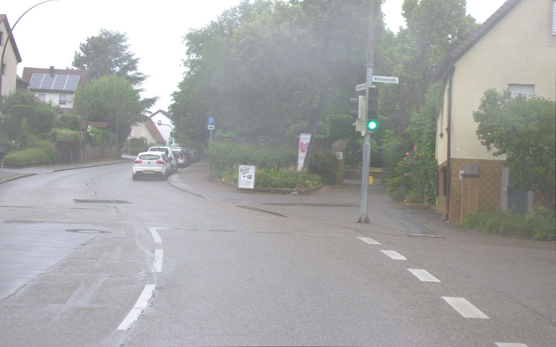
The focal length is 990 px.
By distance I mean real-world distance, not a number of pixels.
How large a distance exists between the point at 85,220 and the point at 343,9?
23.4 m

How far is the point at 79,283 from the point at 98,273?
98cm

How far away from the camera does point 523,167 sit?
2349cm

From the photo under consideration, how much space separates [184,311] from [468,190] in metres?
17.8

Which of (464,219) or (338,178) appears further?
(338,178)

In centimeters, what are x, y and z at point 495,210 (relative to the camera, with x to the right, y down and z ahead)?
(585, 108, 2652)

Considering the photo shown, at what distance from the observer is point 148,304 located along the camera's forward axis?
33.5 feet

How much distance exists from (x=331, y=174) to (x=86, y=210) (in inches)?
906

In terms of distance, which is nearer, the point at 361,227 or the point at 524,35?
the point at 361,227

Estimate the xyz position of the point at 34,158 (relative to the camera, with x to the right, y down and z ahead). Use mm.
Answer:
(-15746, -743, 64754)

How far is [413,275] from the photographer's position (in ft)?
45.8

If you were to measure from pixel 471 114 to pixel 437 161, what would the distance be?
523cm

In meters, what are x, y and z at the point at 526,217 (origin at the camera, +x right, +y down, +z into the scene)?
(6.23, 1.16, 24.71)

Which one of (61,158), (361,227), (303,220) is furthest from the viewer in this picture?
(61,158)

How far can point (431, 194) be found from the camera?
110ft

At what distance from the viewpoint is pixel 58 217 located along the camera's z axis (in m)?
22.1

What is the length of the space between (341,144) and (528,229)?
26.0 meters

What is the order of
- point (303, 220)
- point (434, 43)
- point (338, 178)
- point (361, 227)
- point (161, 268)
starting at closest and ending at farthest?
point (161, 268)
point (361, 227)
point (303, 220)
point (338, 178)
point (434, 43)

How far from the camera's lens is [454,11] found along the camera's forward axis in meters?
59.1

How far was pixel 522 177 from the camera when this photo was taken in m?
23.7

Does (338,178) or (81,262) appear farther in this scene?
(338,178)

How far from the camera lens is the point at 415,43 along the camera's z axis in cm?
5939

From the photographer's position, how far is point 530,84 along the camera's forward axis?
1050 inches
